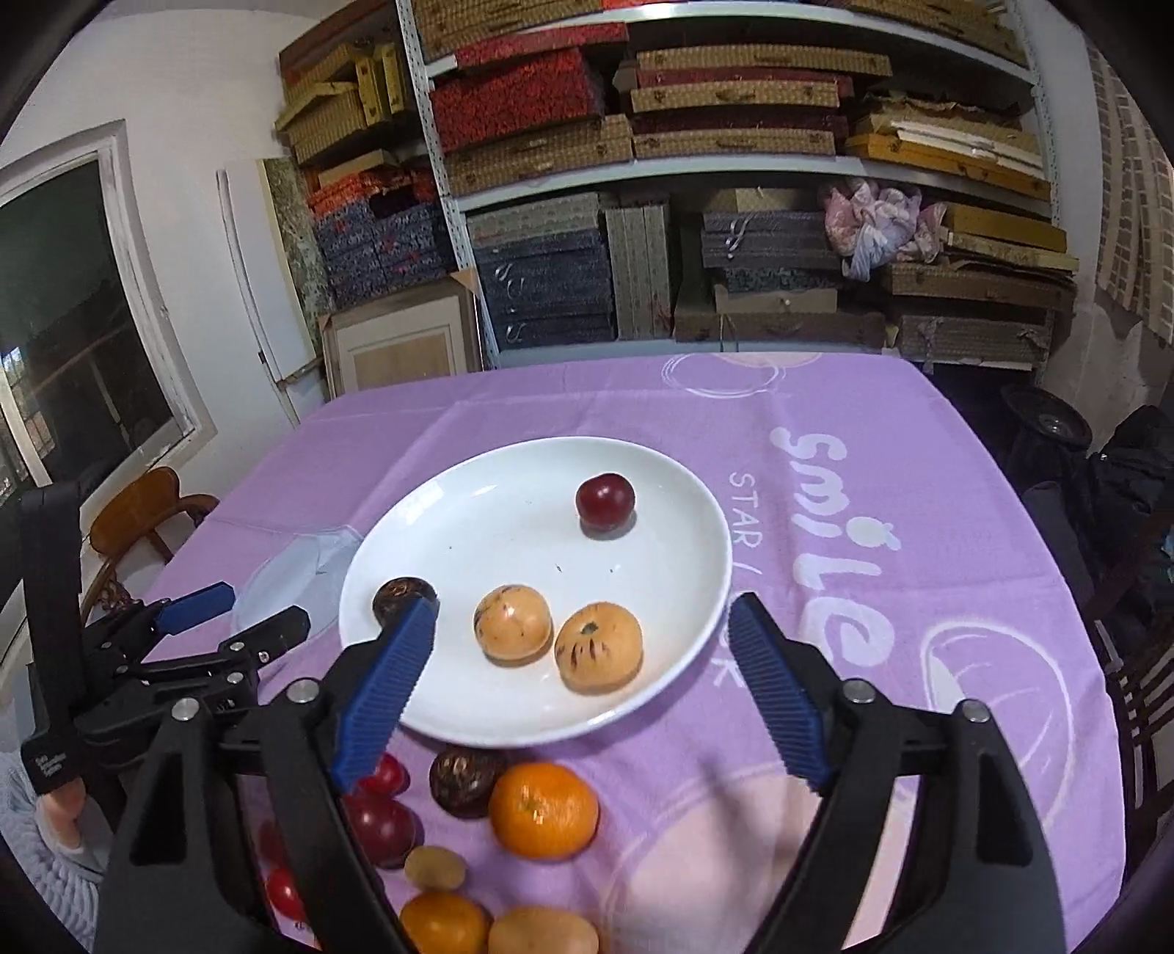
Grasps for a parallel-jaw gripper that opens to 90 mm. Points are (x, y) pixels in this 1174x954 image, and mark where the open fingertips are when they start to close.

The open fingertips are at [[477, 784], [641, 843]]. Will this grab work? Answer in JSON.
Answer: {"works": true}

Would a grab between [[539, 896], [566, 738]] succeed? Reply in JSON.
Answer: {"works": false, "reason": "blocked"}

